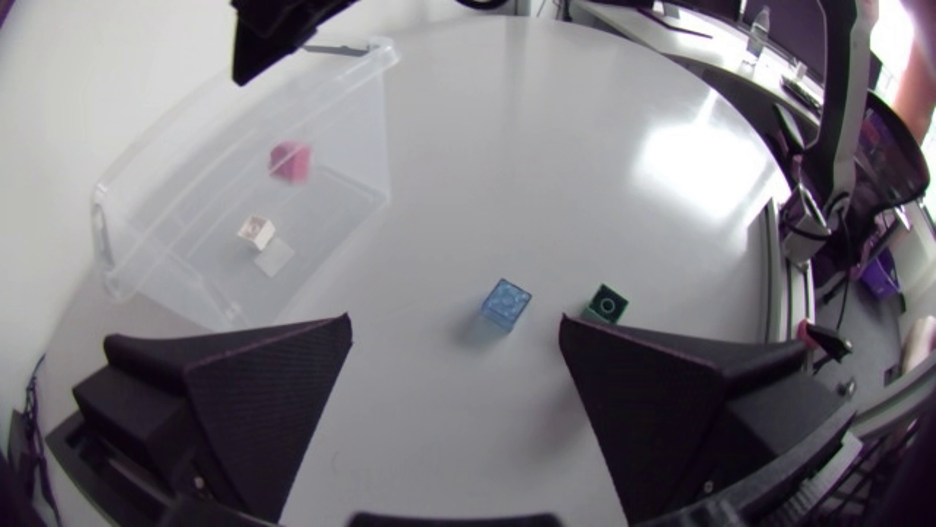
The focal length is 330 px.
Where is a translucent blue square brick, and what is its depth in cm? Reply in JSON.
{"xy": [508, 299], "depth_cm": 27.4}
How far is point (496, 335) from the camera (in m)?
0.273
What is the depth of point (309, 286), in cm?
30.5
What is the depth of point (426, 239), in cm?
33.4
